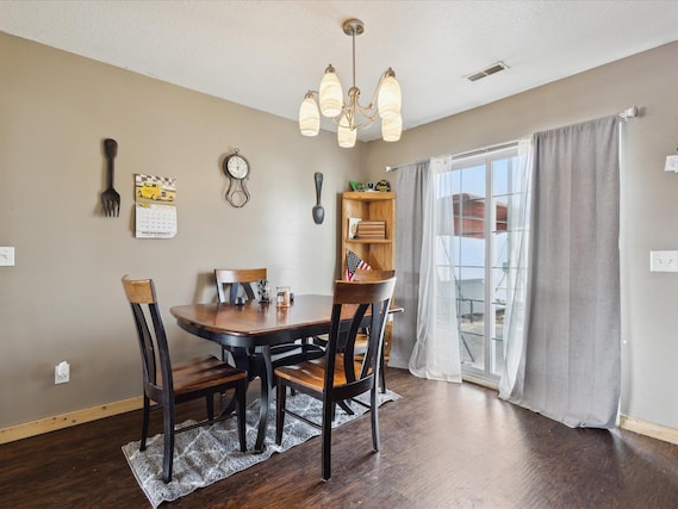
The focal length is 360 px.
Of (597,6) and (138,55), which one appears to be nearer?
(597,6)

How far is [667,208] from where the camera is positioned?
7.21 feet

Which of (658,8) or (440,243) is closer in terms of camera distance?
(658,8)

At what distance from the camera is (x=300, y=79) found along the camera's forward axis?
2728 millimetres

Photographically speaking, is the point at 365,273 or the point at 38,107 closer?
the point at 38,107

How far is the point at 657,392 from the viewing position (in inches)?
87.3

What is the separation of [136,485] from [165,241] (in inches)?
65.1

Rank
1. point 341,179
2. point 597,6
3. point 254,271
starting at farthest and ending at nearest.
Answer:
point 341,179, point 254,271, point 597,6

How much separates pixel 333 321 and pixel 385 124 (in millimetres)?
1167

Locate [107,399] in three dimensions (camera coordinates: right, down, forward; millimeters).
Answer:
(-1617, 1016, 2519)

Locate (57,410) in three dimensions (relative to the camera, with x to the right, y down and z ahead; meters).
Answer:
(-1.83, 1.01, 2.34)

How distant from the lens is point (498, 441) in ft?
7.12

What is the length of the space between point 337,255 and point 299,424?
1.99 meters

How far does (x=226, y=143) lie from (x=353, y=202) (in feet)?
4.91

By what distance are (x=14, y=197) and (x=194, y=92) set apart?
1458mm

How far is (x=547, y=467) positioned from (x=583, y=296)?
115 centimetres

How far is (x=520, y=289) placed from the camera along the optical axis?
2760mm

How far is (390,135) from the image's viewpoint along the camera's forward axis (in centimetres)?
215

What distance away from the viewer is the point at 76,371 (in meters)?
2.41

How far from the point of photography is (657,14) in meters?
1.94

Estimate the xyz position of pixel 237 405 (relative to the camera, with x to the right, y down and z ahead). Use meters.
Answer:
(-0.56, 0.84, 2.00)

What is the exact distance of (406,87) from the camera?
2.85 meters

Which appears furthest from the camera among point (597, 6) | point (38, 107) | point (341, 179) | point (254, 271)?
point (341, 179)
